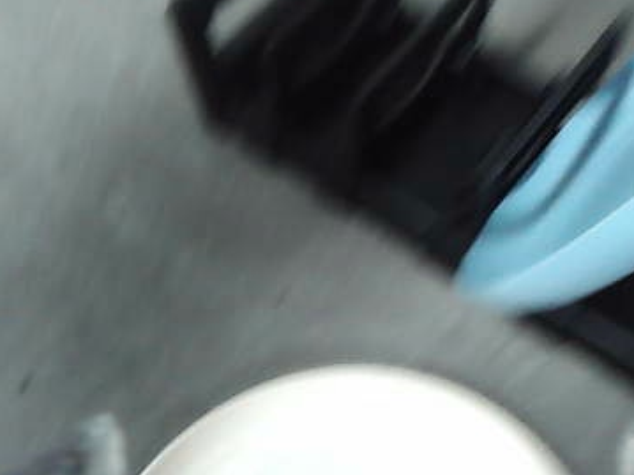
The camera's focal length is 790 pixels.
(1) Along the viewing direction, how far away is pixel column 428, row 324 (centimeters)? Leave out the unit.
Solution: 36.1
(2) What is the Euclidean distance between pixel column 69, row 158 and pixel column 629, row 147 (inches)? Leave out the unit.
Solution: 11.0
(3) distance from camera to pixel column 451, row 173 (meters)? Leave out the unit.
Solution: 0.397
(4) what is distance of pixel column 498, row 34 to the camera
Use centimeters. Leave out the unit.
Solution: 44.6
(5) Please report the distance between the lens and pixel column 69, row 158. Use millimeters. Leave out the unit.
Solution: 433
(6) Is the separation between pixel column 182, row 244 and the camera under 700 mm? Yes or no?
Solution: yes
